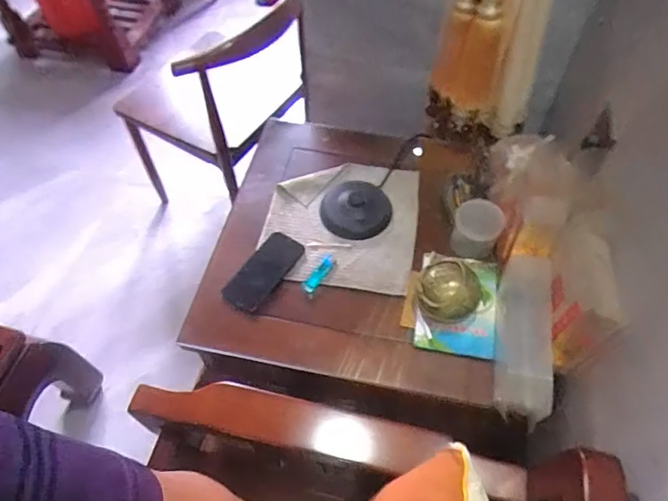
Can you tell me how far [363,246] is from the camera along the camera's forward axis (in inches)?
35.67

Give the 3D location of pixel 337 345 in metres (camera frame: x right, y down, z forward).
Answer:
(0.005, 0.159, 0.824)

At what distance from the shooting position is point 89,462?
254 millimetres

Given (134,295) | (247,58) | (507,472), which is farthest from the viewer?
(134,295)

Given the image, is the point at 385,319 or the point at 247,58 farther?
the point at 247,58

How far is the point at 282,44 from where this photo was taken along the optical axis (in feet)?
3.668

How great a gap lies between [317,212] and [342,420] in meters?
0.398

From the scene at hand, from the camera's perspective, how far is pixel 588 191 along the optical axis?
30.83 inches

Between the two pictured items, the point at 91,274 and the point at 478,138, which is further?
the point at 91,274

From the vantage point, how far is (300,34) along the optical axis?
1168 mm

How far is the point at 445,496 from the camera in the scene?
556 millimetres

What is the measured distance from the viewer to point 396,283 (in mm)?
854

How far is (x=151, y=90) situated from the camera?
4.606ft

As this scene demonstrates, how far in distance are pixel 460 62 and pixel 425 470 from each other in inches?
29.90

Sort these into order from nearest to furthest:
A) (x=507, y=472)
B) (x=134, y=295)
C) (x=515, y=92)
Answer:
(x=507, y=472)
(x=515, y=92)
(x=134, y=295)

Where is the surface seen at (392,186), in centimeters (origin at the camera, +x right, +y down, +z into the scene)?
(11.5, -12.5, 97.0)

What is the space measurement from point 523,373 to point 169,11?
232.2 cm

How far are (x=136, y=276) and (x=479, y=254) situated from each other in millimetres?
1205

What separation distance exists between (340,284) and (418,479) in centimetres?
36.3

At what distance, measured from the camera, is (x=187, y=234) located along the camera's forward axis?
175.9cm

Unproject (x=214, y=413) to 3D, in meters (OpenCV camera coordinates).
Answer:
(-0.172, 0.234, 0.710)

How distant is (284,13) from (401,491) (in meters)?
0.941

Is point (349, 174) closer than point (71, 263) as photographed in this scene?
Yes
